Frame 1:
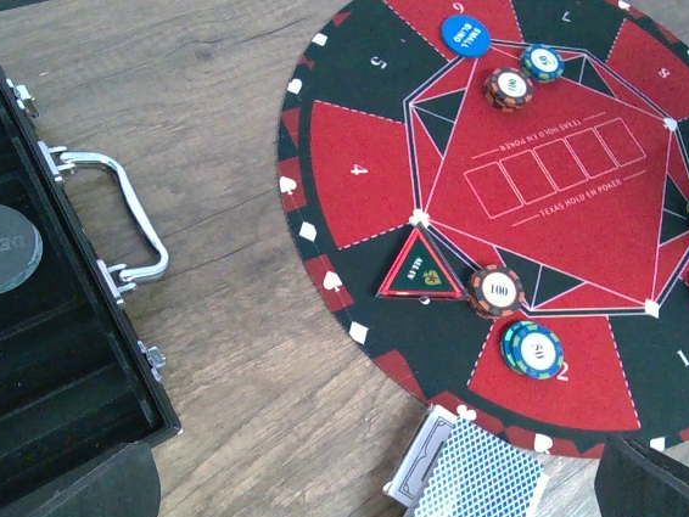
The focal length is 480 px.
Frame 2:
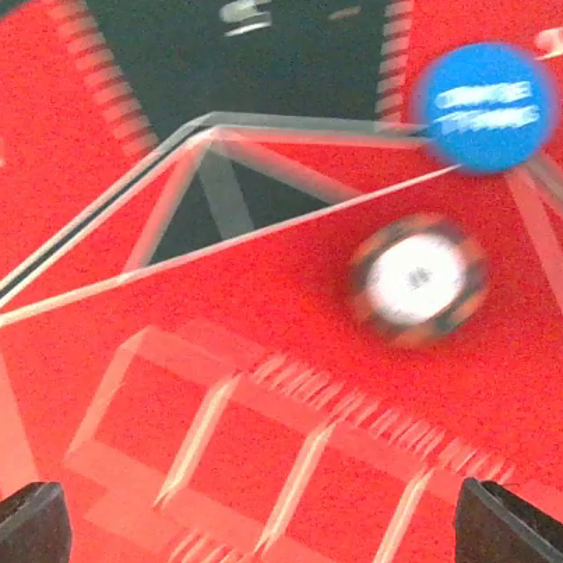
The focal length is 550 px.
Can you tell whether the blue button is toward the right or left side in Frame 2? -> right
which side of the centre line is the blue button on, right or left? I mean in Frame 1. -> right
